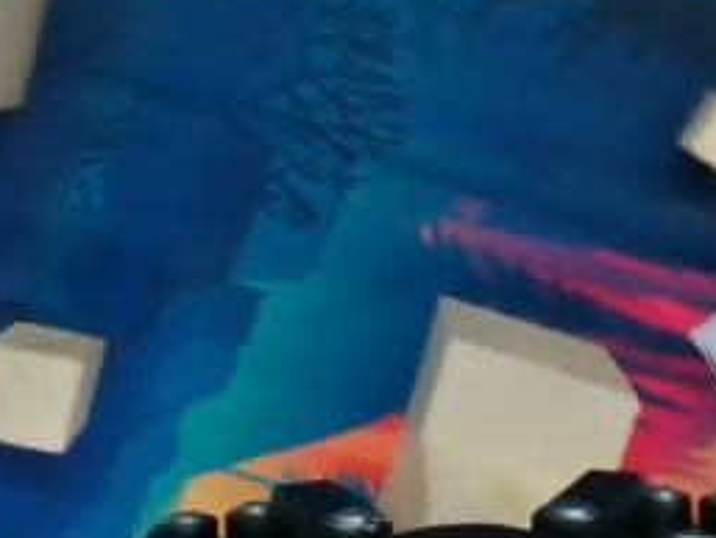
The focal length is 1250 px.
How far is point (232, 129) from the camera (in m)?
0.41
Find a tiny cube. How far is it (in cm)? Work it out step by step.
Pixel: (43, 360)
Edge pixels: (21, 444), (49, 331)
Size in the image = √((49 − 21)² + (444 − 331)²) = 116 px
Physical size ≈ 3.5 cm
Depth = focal length × physical size ÷ size in the image = 1250 × 3.5 ÷ 116 = 37.7 cm
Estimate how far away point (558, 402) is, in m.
0.36
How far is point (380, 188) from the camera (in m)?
0.41
